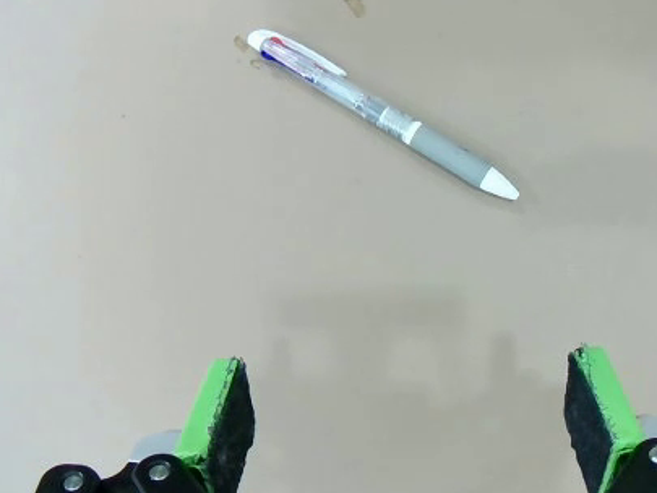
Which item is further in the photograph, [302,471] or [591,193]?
[302,471]

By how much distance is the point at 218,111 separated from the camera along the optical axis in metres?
0.270

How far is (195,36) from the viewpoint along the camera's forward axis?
0.275m

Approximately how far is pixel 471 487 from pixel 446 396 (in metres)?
0.043

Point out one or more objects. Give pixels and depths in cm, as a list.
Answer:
- silver-grey pen [380, 115]: 24.3 cm

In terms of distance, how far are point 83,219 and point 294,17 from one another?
0.147 m

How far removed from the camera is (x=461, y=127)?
0.243 metres

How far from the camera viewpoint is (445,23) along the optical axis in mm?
246

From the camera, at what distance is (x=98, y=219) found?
0.284 m

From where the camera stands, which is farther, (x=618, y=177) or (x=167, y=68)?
(x=167, y=68)

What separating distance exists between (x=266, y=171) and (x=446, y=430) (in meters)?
0.139

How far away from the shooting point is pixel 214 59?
0.272 metres

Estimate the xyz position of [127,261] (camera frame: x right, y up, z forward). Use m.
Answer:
(-0.099, -0.008, 0.278)

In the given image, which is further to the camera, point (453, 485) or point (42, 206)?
point (42, 206)

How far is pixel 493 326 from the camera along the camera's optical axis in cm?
23.6

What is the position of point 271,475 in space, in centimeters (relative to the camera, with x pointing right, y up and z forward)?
(-2.8, -10.6, 25.7)

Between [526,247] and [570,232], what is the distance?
0.77 inches

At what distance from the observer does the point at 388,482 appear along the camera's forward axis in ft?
0.801
